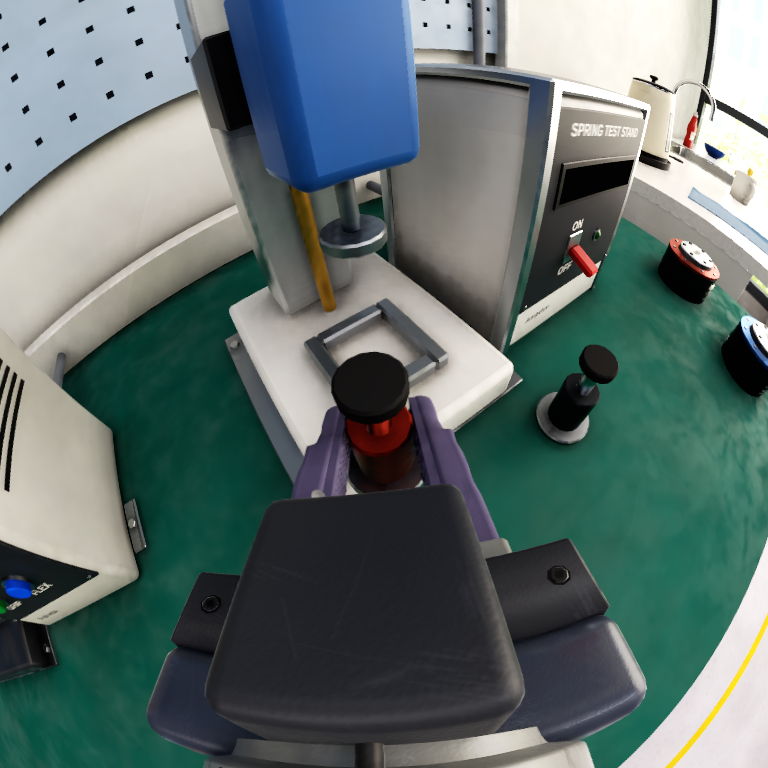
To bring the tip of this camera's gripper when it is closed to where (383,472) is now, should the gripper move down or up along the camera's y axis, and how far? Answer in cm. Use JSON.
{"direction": "down", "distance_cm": 2.5}

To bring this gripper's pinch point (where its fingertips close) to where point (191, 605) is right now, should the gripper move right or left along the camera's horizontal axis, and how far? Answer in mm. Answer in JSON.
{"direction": "left", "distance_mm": 37}

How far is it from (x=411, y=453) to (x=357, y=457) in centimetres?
2.6

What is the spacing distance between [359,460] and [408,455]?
23mm

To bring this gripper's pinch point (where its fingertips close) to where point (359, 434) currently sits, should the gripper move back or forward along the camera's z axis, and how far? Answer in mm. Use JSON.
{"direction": "back", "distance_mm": 27}

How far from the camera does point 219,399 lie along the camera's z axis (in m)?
0.285

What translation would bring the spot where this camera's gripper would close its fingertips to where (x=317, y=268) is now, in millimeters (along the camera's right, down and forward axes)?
(-48, -103, 70)

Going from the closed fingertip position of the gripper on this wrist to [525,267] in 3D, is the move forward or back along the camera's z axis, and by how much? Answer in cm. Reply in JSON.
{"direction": "forward", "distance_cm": 3.5}

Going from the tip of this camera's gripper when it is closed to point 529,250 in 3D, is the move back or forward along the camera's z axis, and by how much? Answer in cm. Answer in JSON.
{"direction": "forward", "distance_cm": 2.3}

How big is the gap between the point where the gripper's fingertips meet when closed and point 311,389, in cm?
8.2

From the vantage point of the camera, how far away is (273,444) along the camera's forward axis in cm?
25.0

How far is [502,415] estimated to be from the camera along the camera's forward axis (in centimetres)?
25.1

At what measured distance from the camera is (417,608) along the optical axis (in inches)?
1.13

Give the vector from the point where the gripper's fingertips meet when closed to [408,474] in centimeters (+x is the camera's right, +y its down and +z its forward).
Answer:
(1.5, 3.1, 0.1)

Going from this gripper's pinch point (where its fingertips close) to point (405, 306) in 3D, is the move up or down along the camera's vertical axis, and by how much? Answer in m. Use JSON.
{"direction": "up", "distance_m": 0.081}

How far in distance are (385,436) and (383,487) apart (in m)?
0.041

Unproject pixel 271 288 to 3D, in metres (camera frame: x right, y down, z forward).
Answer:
(-0.100, -0.085, 0.277)

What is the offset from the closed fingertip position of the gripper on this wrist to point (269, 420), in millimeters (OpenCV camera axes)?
(-93, 14, 95)

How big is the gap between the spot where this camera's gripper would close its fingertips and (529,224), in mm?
147

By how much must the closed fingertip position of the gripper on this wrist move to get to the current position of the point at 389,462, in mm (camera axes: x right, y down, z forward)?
(4, 18, -26)
